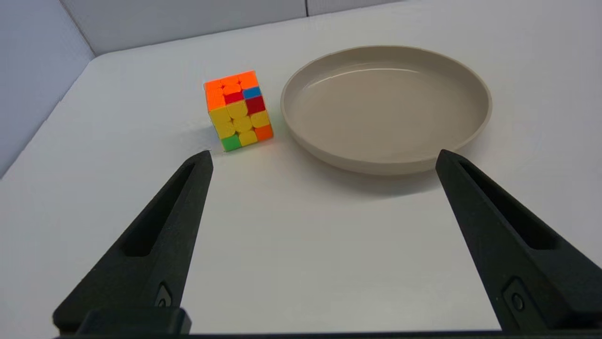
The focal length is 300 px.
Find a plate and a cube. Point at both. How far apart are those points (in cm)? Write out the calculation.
Plate: pixel (383, 104), depth ~ 34.5 cm
Cube: pixel (239, 116), depth ~ 30.4 cm
Difference in the image plane ~ 15.7 cm
Depth difference = 34.5 - 30.4 = 4.1 cm
Distance = sqrt(difference in the image plane**2 + depth difference**2) = sqrt(15.7**2 + 4.1**2) = 16.2 cm
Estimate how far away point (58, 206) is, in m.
0.301
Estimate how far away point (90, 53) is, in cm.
54.2
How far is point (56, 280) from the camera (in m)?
0.243
